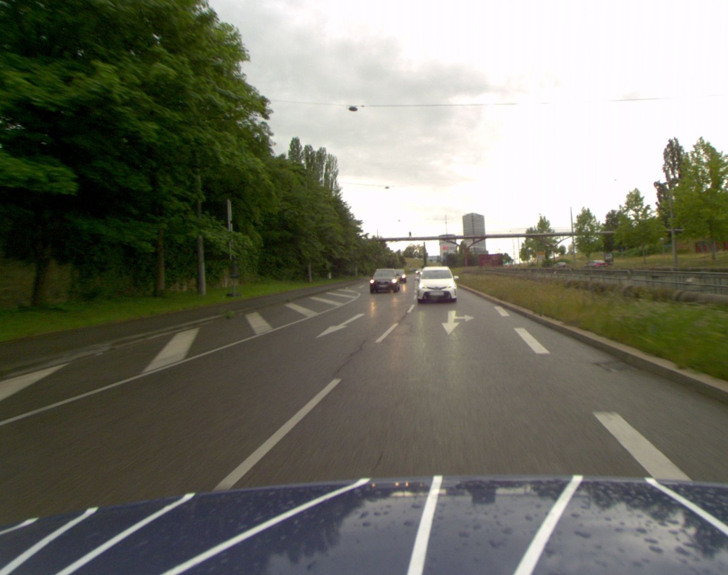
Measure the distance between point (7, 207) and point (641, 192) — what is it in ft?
212

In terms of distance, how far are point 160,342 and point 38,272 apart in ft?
30.7

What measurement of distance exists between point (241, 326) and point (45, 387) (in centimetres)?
645

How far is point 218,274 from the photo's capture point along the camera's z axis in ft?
103

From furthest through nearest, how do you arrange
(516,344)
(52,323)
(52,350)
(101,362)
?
(52,323) → (52,350) → (101,362) → (516,344)

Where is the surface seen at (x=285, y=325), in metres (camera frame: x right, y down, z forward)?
(-2.30, 1.17, 13.88)

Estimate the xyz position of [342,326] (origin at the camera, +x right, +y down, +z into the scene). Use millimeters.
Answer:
(-490, 1141, 12685)

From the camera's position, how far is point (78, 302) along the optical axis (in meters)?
19.5

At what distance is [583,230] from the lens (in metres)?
72.1

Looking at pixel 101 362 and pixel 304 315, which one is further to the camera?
pixel 304 315

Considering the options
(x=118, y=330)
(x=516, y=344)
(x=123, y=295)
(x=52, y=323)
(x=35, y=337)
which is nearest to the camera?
(x=516, y=344)

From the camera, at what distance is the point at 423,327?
1136 centimetres

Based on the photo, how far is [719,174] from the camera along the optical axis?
37125mm

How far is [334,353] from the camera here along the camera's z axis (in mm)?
8778

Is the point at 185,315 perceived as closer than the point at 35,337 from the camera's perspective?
No

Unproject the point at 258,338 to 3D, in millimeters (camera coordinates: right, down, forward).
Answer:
(-2539, 1286, 11360)

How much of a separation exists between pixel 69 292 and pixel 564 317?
19.1 m

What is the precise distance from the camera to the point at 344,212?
55949mm

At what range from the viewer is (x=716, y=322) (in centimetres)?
618

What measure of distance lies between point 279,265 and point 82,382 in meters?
34.4

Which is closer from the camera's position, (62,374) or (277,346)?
(62,374)

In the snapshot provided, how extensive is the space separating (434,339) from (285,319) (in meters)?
7.23

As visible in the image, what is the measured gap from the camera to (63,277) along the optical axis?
18.9m
